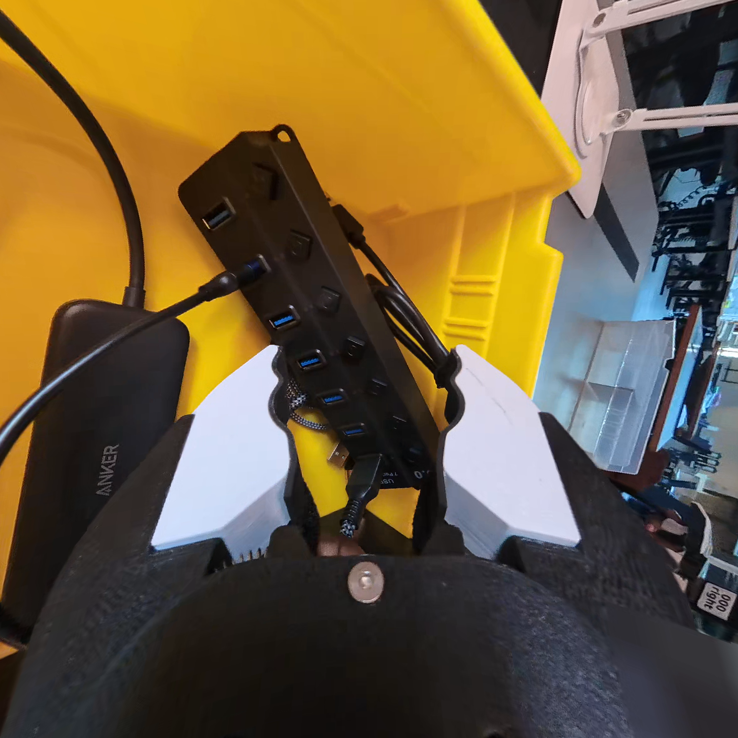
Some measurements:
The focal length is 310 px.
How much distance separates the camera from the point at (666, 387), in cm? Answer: 152.8
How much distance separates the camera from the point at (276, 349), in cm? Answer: 11.9
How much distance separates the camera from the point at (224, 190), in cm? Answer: 10.8
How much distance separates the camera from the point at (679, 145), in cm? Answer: 237.4
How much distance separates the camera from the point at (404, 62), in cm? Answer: 8.8
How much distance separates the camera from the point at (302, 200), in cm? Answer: 10.5
